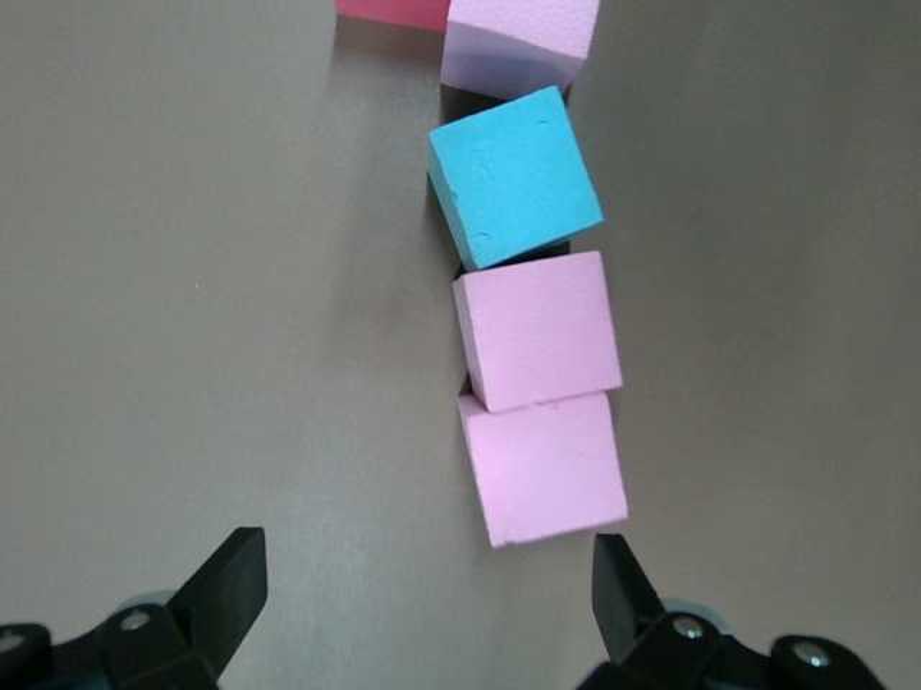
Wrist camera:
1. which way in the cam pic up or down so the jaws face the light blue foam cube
Up.
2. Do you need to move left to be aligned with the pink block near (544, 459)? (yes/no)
No.
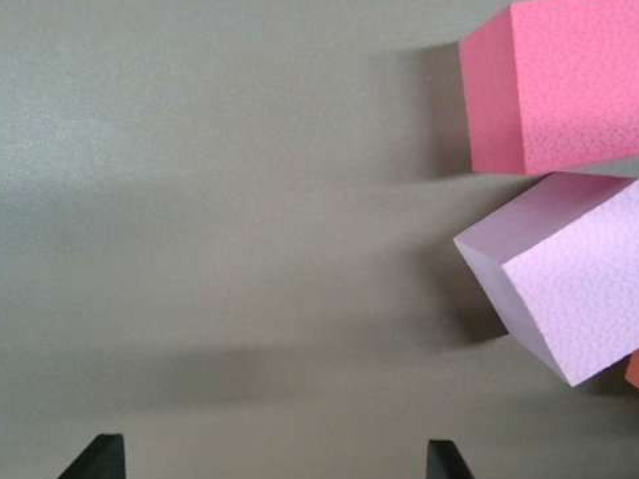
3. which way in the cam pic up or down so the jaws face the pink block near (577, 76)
Up.
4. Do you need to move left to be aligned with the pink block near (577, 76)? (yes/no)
No.
